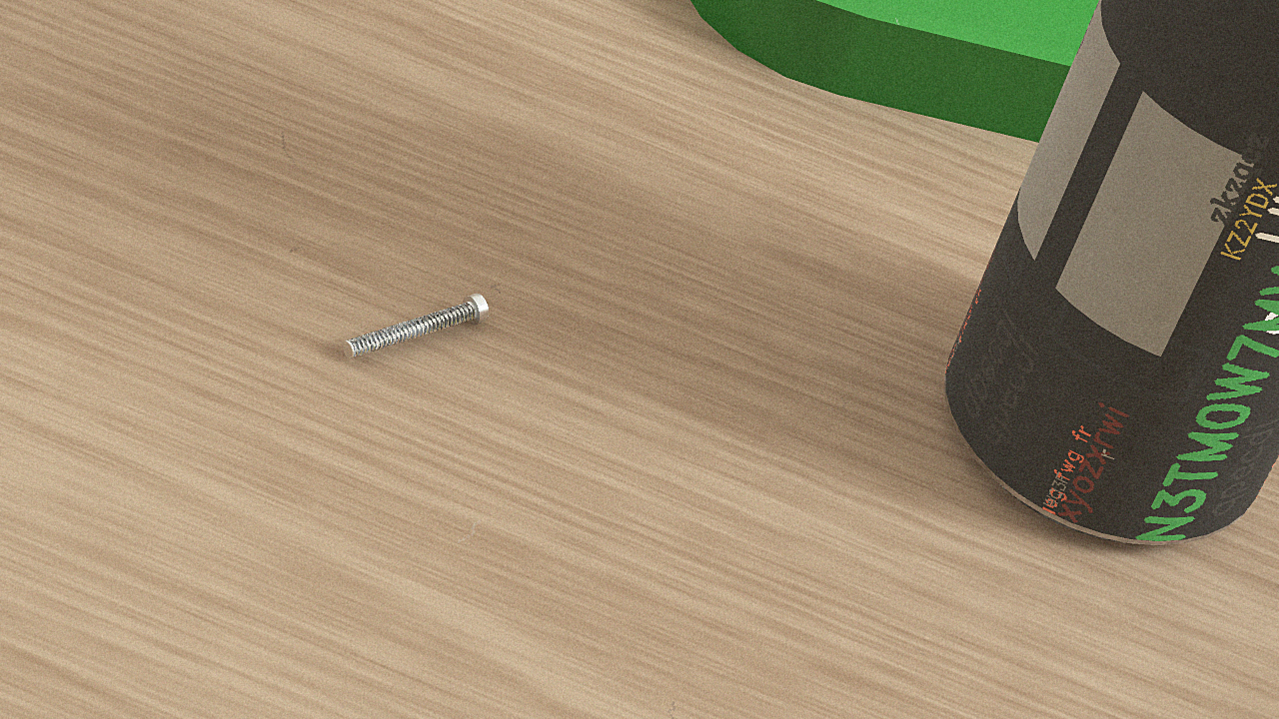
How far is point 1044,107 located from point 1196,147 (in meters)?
0.12

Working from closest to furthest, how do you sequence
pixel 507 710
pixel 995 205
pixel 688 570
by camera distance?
pixel 507 710 < pixel 688 570 < pixel 995 205

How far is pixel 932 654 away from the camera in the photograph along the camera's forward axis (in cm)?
45.0

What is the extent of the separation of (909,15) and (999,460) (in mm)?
98

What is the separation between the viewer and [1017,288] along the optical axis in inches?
18.11

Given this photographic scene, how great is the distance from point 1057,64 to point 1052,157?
0.292 feet

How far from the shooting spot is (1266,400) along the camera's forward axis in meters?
0.45

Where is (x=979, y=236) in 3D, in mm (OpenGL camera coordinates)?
(58, 21, -524)

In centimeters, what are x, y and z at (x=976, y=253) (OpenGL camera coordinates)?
(5.7, 1.8, -52.0)

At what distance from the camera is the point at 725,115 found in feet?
1.74

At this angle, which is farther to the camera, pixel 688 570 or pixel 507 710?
pixel 688 570

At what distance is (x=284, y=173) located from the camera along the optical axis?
49.3 centimetres

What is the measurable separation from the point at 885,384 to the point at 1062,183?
0.06 metres

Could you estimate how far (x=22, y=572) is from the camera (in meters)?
0.42

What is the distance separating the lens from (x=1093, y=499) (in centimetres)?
46.6

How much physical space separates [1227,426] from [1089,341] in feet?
0.08

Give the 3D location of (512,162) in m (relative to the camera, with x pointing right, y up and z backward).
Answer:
(-0.021, 0.033, -0.508)

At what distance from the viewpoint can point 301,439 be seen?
451 mm

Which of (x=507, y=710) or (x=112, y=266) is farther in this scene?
(x=112, y=266)

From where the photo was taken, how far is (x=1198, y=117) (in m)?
0.42

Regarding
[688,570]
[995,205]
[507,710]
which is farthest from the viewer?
[995,205]

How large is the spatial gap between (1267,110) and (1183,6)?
0.02 meters
